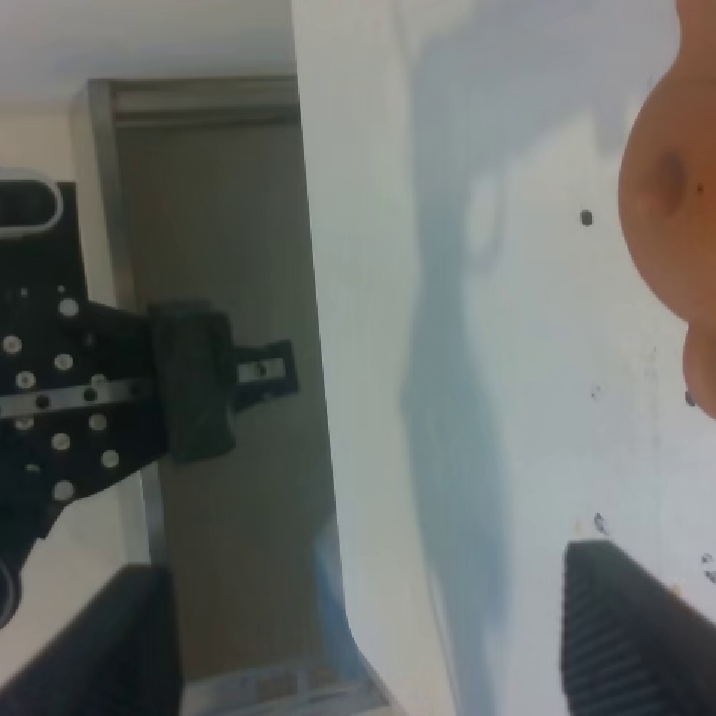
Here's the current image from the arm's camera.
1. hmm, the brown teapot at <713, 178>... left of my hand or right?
right
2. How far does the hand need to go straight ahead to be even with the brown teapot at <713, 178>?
145 millimetres
